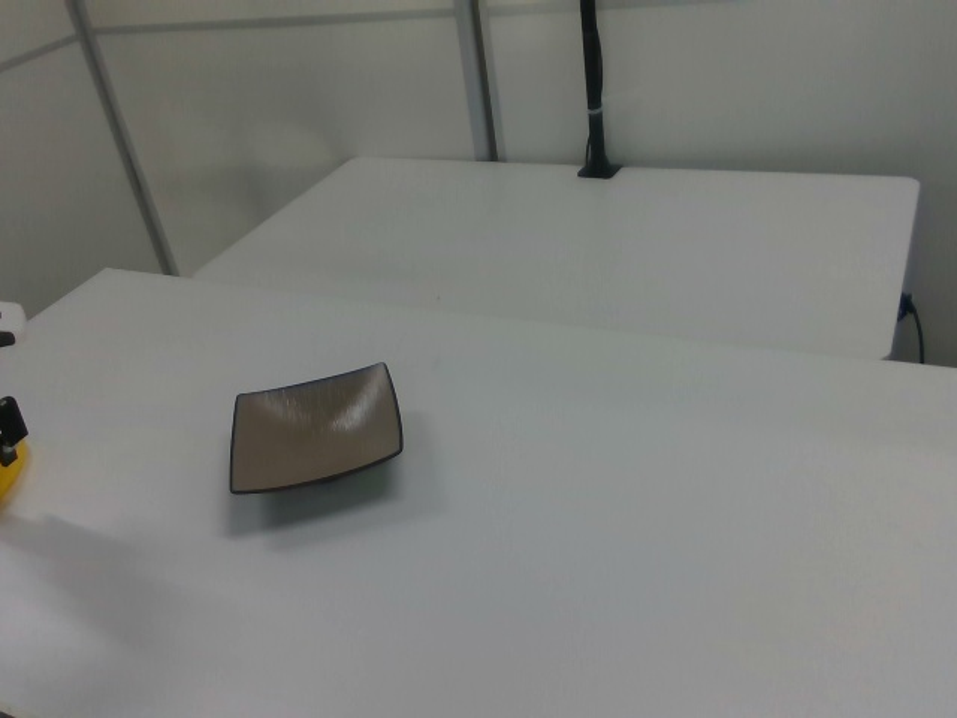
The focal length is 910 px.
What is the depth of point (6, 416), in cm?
110.0
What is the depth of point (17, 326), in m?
1.068
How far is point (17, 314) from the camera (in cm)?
108.5
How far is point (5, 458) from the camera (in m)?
1.145
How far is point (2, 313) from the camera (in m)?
1.078
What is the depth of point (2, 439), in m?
1.124
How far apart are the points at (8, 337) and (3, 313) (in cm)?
3.5
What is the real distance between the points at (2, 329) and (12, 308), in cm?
4.4
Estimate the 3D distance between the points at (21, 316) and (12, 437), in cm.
15.1
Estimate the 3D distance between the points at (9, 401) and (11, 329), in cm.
9.8
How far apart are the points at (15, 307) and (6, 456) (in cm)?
19.6
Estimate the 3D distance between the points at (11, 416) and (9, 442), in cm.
3.2
